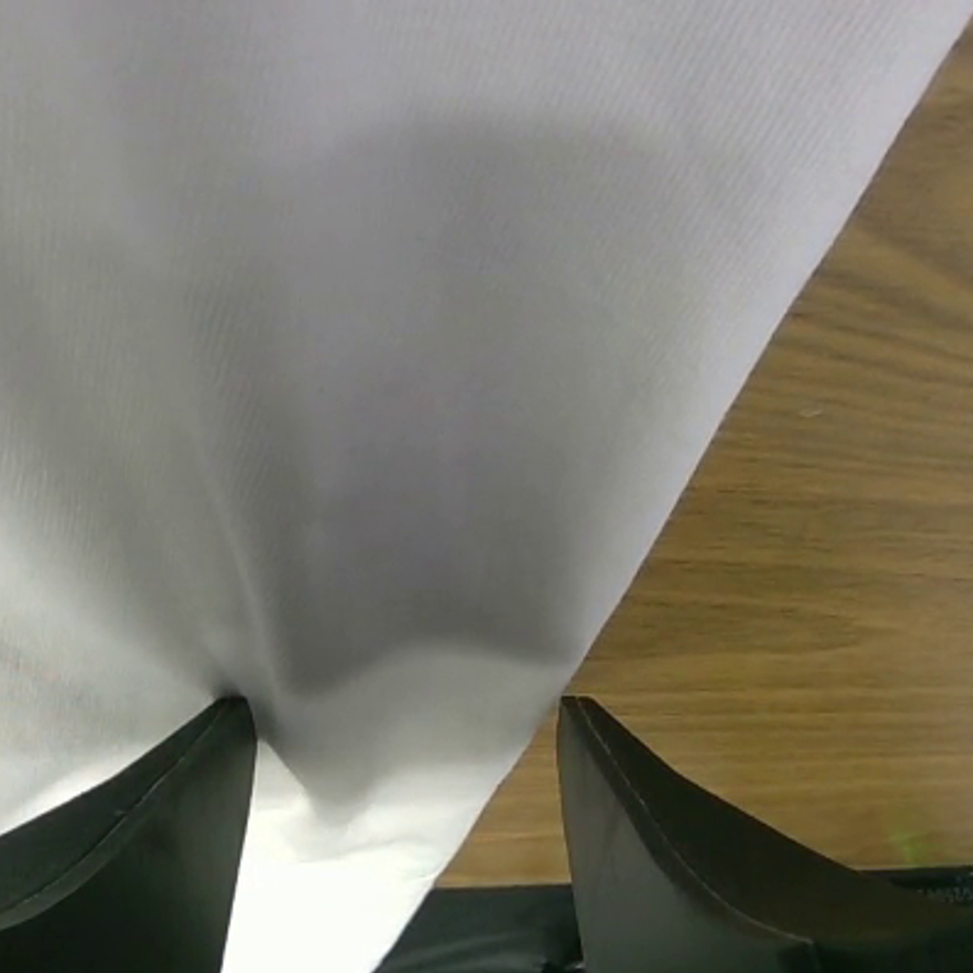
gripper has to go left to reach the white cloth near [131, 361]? Yes
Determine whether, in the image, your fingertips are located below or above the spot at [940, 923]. Above
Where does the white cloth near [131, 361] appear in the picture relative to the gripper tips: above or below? Above
